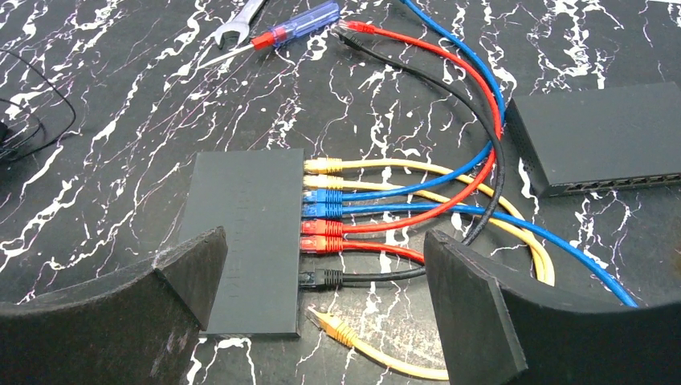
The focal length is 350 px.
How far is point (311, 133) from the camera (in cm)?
35.6
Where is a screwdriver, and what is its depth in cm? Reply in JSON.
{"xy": [311, 24], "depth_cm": 42.3}
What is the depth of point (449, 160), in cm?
33.3
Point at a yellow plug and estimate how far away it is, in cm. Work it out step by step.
Pixel: (320, 164)
Opposite edges: (303, 165), (341, 165)
Size in pixels = 341 − 303 = 38 px
Actual size ≈ 3.4 cm
Depth = focal length × actual size / size in pixels = 350 × 3.4 / 38 = 31.3 cm
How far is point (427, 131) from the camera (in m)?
0.351
